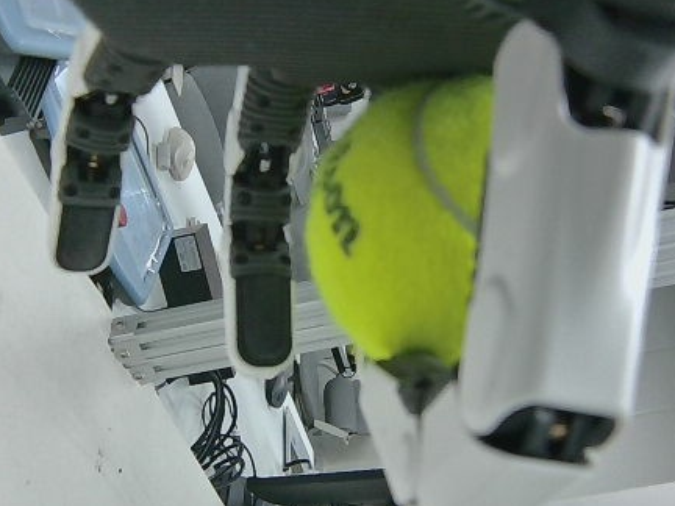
Question: At what distance from the camera does the surface at x=563, y=467 appear (inches)?
Answer: 3.4 inches.

Question: How far does the surface at x=138, y=310 lie from the point of view of this shot (inches)?
Answer: 33.8 inches.

Question: Distance from camera to the surface at x=269, y=394 minus distance to the surface at x=564, y=341: what is it (inches)?
Answer: 56.3 inches.

Question: Measure how far the surface at x=138, y=310 and the surface at x=269, y=394 are from each other. In inches, please.
Answer: 27.4 inches.

Question: I want the one farther from the camera, the surface at x=438, y=350 or the surface at x=146, y=241.
Answer: The surface at x=146, y=241.

Question: Estimate how far from the lens the surface at x=635, y=245 is. In inches, please.
Answer: 3.1 inches.

Question: If I drew a straight line from the surface at x=146, y=241 to the surface at x=564, y=341, how long would it be (inches)?
Answer: 32.7 inches.

